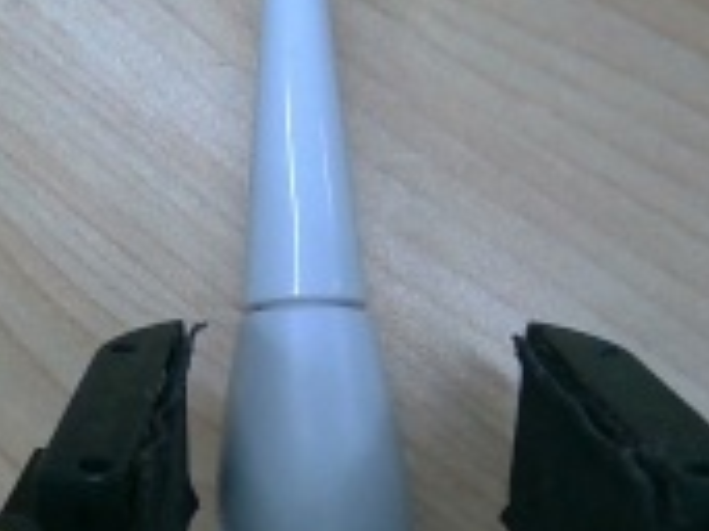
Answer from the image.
Let me know the depth of the spot at pixel column 184, row 26. Answer in a sentence.
Seen from the camera, the spot at pixel column 184, row 26 lies at a depth of 133 millimeters.

Is it the spot at pixel column 275, row 97 or the spot at pixel column 611, row 504 that's closer to the camera? Answer in a sentence.
Of the spot at pixel column 275, row 97 and the spot at pixel column 611, row 504, the camera is closer to the spot at pixel column 611, row 504.

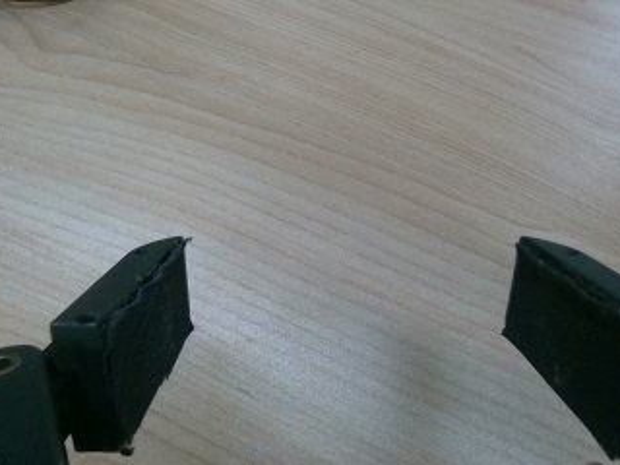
Let me know the depth of the spot at pixel column 343, row 68. Answer in a sentence.
Seen from the camera, the spot at pixel column 343, row 68 lies at a depth of 186 millimeters.

Is it the spot at pixel column 314, row 188 or the spot at pixel column 318, row 49 that's closer to the camera? Answer in a sentence.
Of the spot at pixel column 314, row 188 and the spot at pixel column 318, row 49, the camera is closer to the spot at pixel column 314, row 188.

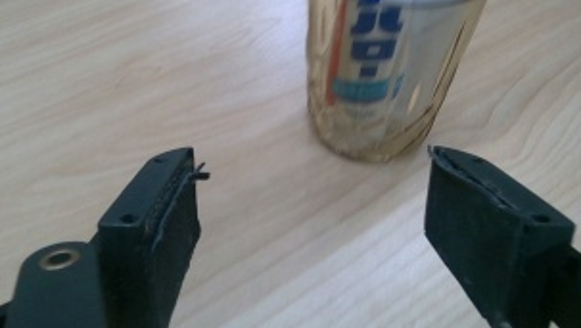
Let me know the depth of the spot at pixel column 509, row 27. Answer in a sentence.
Seen from the camera, the spot at pixel column 509, row 27 lies at a depth of 306 millimeters.

Is it the spot at pixel column 489, row 10 or the spot at pixel column 77, row 267 that's closer to the camera? Answer in a sentence.
Of the spot at pixel column 489, row 10 and the spot at pixel column 77, row 267, the camera is closer to the spot at pixel column 77, row 267.

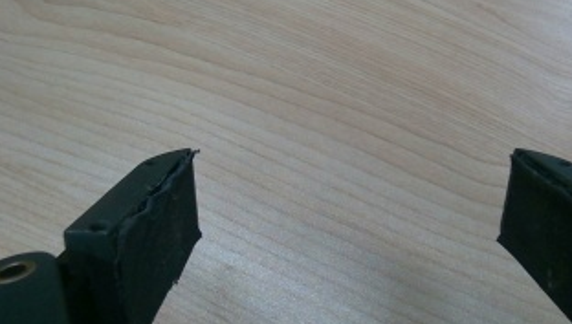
Let me know the depth of the spot at pixel column 362, row 313. Answer in a sentence.
Seen from the camera, the spot at pixel column 362, row 313 lies at a depth of 124 millimeters.

Is it the spot at pixel column 349, row 4 or the spot at pixel column 57, row 83 that's closer to the camera? Answer in a sentence.
Of the spot at pixel column 349, row 4 and the spot at pixel column 57, row 83, the camera is closer to the spot at pixel column 57, row 83.

